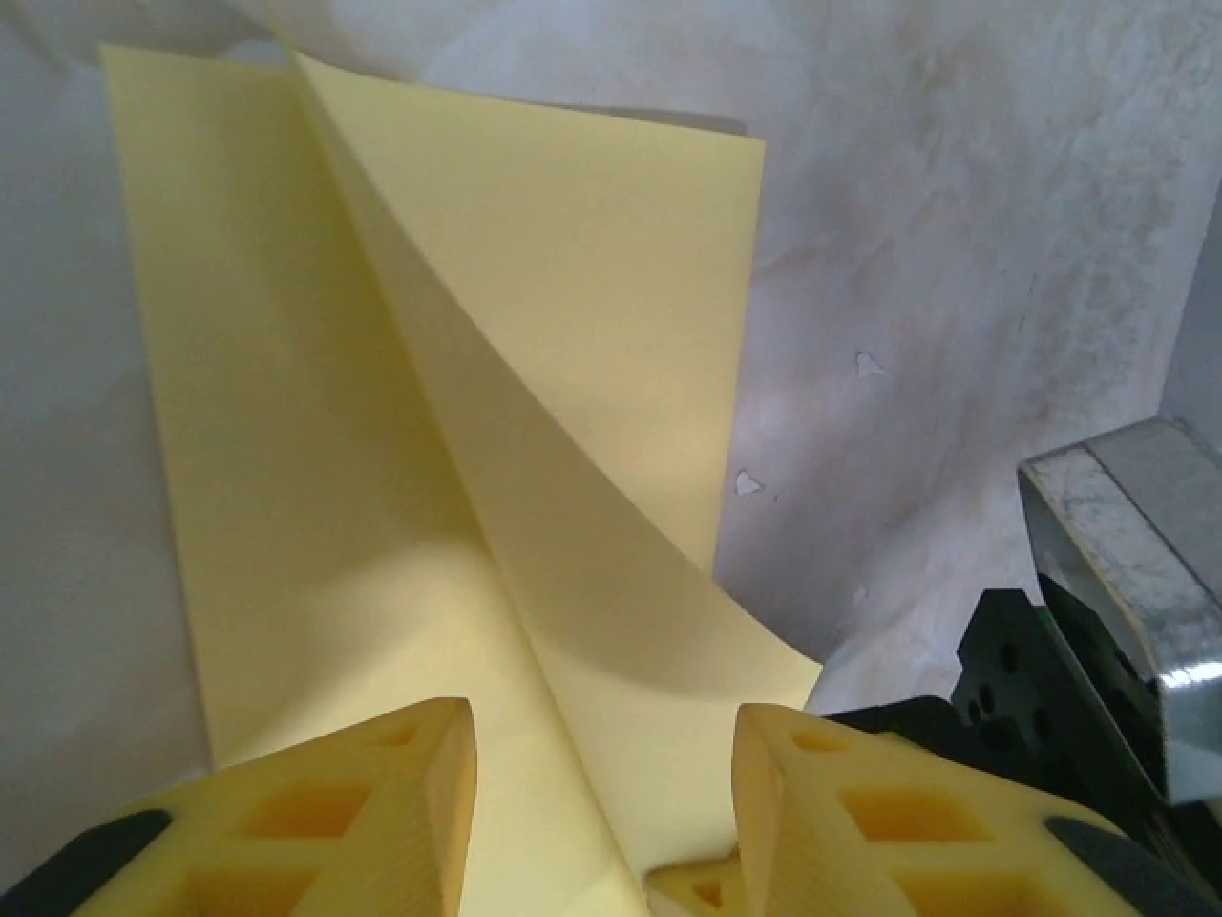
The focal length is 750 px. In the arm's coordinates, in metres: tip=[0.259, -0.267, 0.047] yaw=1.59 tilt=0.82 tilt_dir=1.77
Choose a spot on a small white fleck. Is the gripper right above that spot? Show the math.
Small white fleck: at (745, 486)
Spot straight below the gripper: (451, 642)
Offset right in the picture ≈ 0.075 m
Offset up in the picture ≈ 0.007 m
Picture right, in the arm's axes = (cos(yaw), sin(yaw)) = (cos(1.59), sin(1.59)) = (-0.019, 1.000)
Picture up, in the arm's axes = (-sin(yaw), cos(yaw)) = (-1.000, -0.019)
Move = offset right · picture right + offset up · picture up = 0.075 · (-0.019, 1.000) + 0.007 · (-1.000, -0.019) = (-0.008, 0.075) m
New position = tip + move = (0.259, -0.267) + (-0.008, 0.075) = (0.251, -0.192) m
Length of the move = √((-0.008)² + 0.075²) = 0.075 m
Lined up (within 0.02 m)? 0.075 ≥ 0.02, so no
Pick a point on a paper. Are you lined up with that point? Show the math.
Paper: at (340, 577)
Spot straight below the gripper: (451, 642)
Offset right in the picture ≈ -0.017 m
Offset up in the picture ≈ 0.017 m
Picture right, in the arm's axes = (cos(yaw), sin(yaw)) = (cos(1.59), sin(1.59)) = (-0.019, 1.000)
Picture up, in the arm's axes = (-sin(yaw), cos(yaw)) = (-1.000, -0.019)
Move = offset right · picture right + offset up · picture up = -0.017 · (-0.019, 1.000) + 0.017 · (-1.000, -0.019) = (-0.017, -0.017) m
New position = tip + move = (0.259, -0.267) + (-0.017, -0.017) = (0.242, -0.284) m
Length of the move = √((-0.017)² + (-0.017)²) = 0.024 m
Lined up (within 0.02 m)? 0.024 ≥ 0.02, so no
